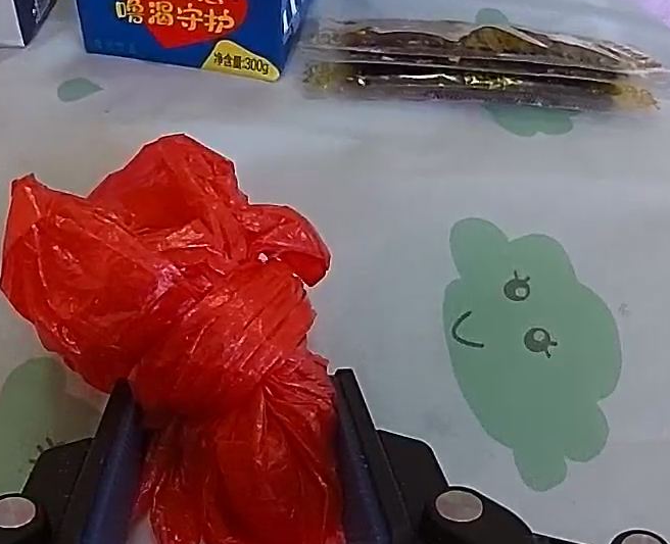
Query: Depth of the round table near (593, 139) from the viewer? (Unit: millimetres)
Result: 189
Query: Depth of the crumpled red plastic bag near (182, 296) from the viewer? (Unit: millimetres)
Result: 99
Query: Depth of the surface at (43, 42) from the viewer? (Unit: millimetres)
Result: 200
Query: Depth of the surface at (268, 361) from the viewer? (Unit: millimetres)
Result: 101
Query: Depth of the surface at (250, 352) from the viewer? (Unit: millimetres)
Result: 100
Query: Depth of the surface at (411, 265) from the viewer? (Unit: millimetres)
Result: 155
